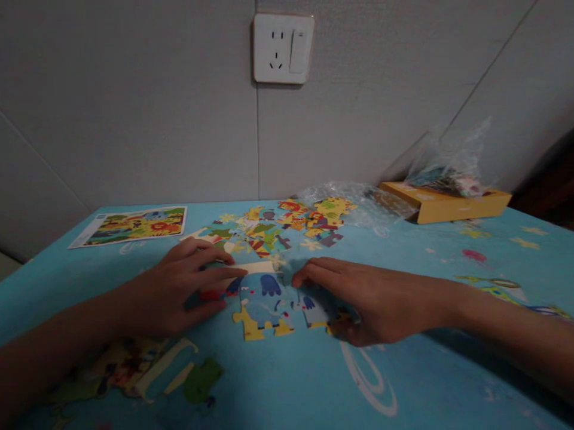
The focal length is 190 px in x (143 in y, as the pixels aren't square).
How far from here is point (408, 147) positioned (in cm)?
44.6

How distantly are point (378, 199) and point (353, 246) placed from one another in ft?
0.604

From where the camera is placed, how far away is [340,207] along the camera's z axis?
0.416 m

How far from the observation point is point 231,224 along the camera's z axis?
0.366 metres

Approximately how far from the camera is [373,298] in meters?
0.176

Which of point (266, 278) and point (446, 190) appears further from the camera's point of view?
point (446, 190)

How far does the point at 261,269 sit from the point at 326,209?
0.219 metres

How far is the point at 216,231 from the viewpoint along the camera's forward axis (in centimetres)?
33.7

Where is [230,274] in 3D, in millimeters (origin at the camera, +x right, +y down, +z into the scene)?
(-67, 93, 212)

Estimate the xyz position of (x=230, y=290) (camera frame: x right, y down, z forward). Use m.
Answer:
(-0.074, 0.129, 0.235)

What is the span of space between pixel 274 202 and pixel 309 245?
0.185 metres

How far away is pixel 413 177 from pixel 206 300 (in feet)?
1.688

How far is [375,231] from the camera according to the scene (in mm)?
381

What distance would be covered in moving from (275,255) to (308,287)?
7.8 centimetres

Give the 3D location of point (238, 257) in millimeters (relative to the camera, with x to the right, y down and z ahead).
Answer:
(-78, 89, 288)

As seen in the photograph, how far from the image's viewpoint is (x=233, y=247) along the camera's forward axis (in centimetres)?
30.7

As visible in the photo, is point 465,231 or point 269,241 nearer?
point 269,241

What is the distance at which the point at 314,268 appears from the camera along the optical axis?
0.211 m

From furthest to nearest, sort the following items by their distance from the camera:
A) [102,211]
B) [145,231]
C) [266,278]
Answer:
[102,211] > [145,231] > [266,278]

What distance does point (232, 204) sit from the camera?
447 millimetres

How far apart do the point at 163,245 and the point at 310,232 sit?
265 millimetres

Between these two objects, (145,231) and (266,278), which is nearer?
(266,278)

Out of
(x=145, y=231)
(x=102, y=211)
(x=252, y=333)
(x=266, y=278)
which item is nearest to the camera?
(x=252, y=333)
